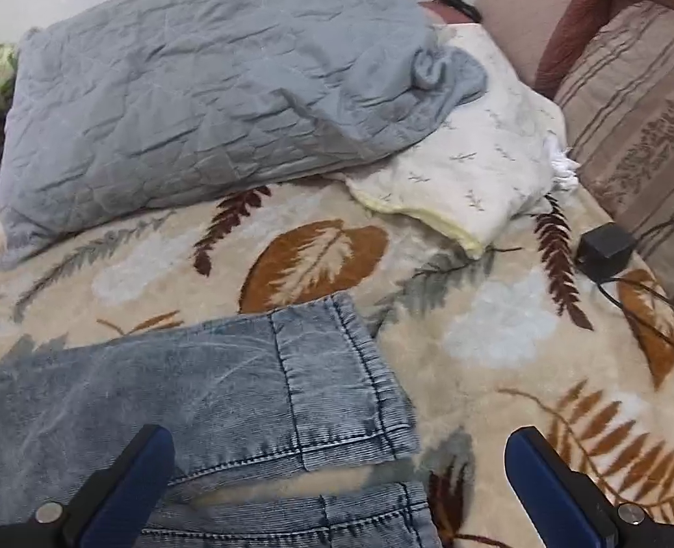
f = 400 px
Of point (530, 358) and point (47, 234), the camera is closer to point (530, 358).
The depth of point (533, 342) is 0.289 metres.
The camera sees point (41, 217) at a depth of 0.400 metres.
From where the picture was taken, point (150, 157) is about 0.398 metres away.
Along the camera's viewing axis, point (262, 531) is 0.177 metres out.
The real-world distance between point (47, 234) and point (262, 531) is approximately 0.456 metres.
The segment joining point (41, 217) and point (86, 370) has a length of 0.299 metres.
The vector from point (530, 358) to point (150, 157) has a length of 0.423 metres.
